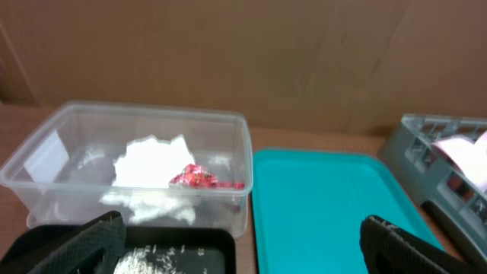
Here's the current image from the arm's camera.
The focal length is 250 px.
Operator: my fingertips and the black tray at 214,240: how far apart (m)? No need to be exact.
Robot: 0.28 metres
